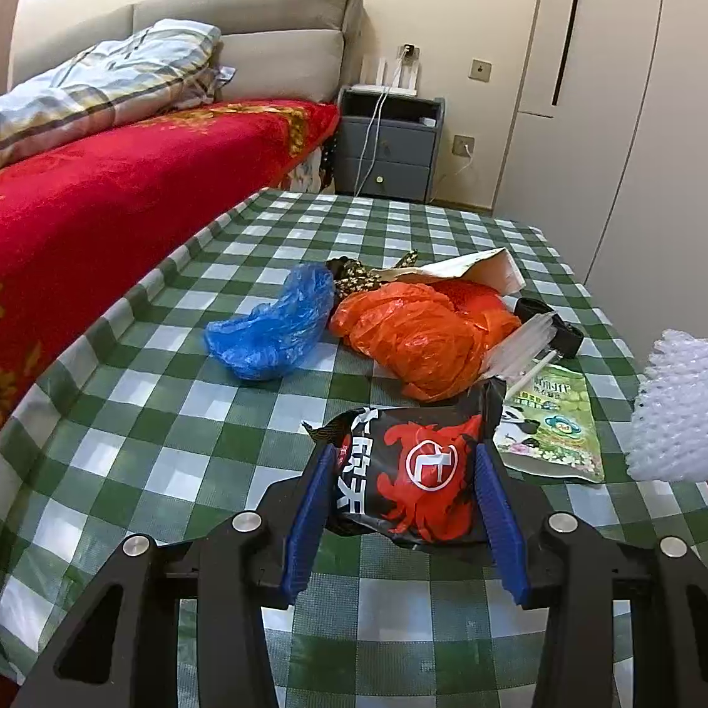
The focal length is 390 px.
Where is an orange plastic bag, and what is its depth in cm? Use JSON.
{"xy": [408, 327], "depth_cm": 22.5}
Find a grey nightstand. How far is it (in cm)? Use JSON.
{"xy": [401, 171], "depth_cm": 116.7}
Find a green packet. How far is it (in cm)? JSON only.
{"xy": [548, 434], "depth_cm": 22.8}
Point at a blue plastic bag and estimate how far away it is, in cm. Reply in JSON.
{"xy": [262, 343], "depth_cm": 24.0}
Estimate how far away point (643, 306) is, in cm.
58.9
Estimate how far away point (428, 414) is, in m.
0.13
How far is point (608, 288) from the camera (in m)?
0.71
